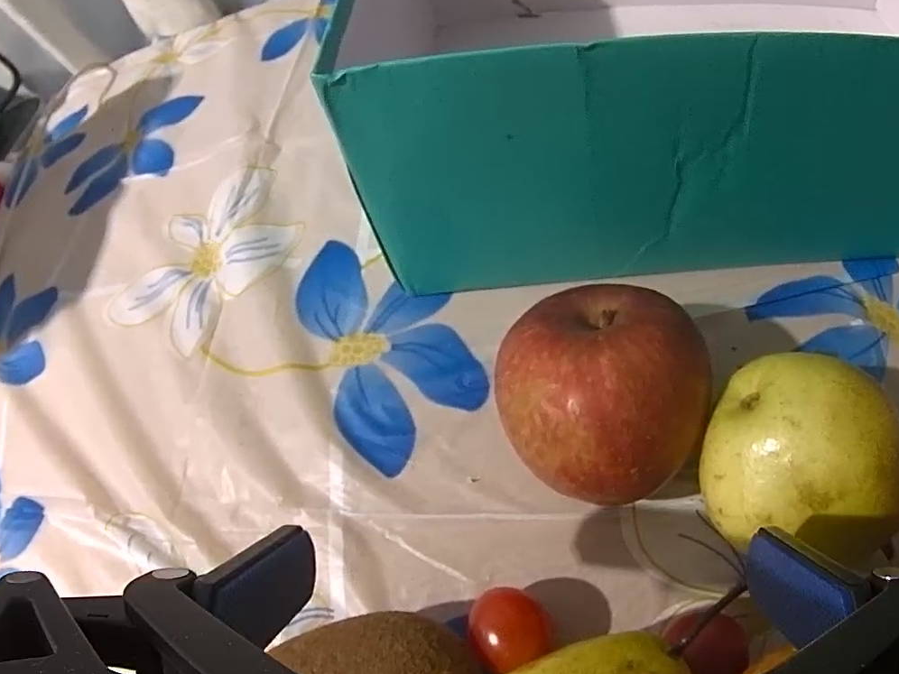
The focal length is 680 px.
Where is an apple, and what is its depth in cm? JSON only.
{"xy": [604, 397], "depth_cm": 17.2}
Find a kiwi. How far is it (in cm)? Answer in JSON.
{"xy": [383, 663], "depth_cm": 16.5}
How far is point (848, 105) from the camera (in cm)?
18.1
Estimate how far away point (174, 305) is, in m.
0.28
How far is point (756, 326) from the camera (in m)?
0.24
